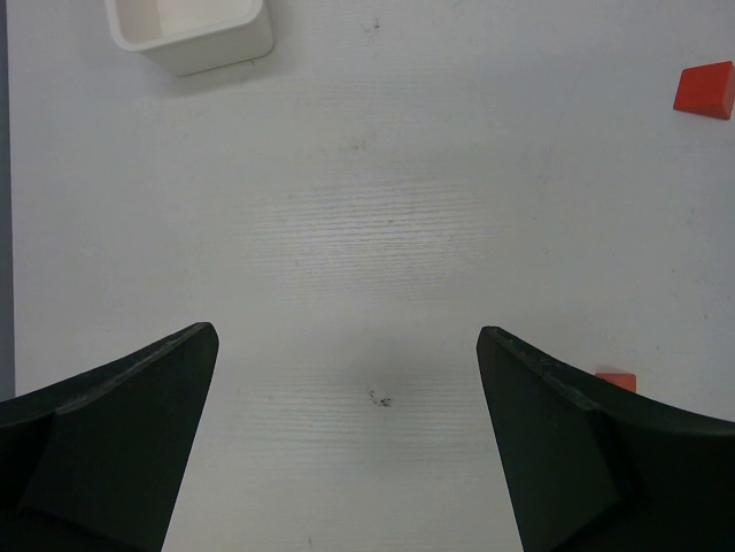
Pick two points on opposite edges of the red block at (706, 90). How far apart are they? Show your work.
True size: about 3.3 cm
Edge pixels: (702, 114), (712, 64)
Apparent size = sqrt((712 - 702)^2 + (114 - 64)^2) = 51 px
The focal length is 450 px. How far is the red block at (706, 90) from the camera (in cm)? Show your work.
Depth = focal length * true size / apparent size = 450 * 3.3 / 51 = 29.1 cm
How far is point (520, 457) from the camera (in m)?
0.11
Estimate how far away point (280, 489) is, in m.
0.33
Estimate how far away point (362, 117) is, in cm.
32.6
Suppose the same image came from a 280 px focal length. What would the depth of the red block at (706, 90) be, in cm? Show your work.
Depth = focal length * true size / apparent size = 280 * 3.3 / 51 = 18.1 cm
